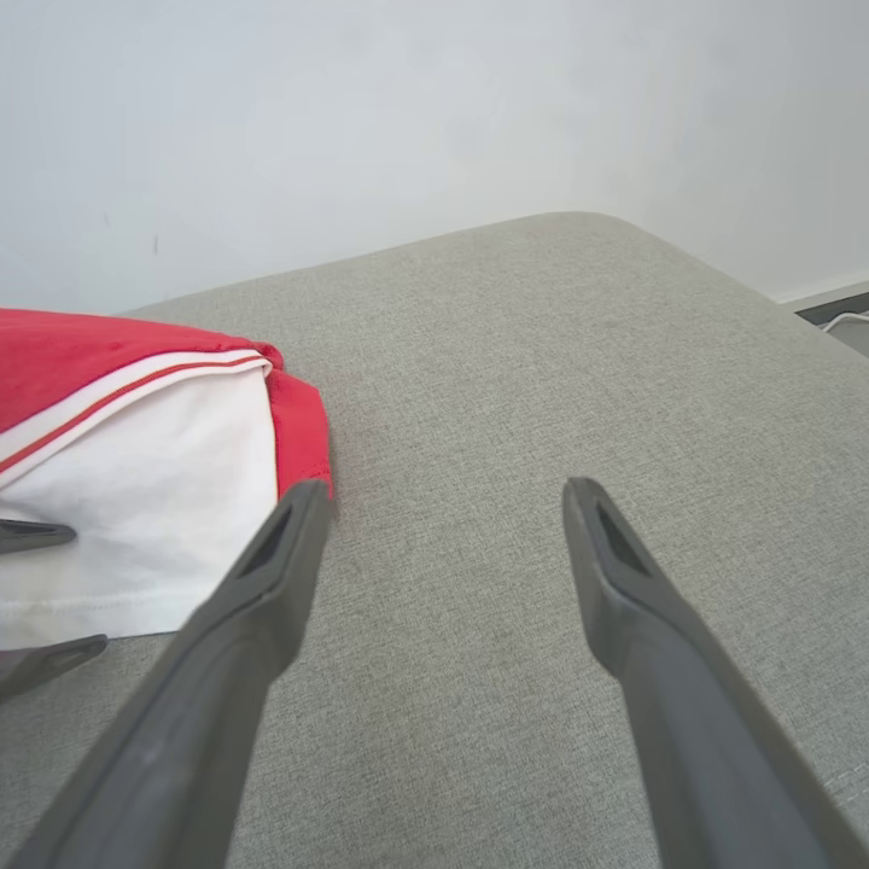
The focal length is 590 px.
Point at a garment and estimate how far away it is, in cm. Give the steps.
Pixel: (129, 430)
Opposite edges: (24, 311), (95, 632)
Apparent size = √((95 - 24)² + (632 - 311)²) = 329 px
Real size ≈ 13.2 cm
Depth = focal length · real size / apparent size = 590 · 13.2 / 329 = 23.7 cm
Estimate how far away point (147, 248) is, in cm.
57.2
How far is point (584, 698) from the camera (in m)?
0.207
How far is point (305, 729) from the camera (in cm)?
20.1
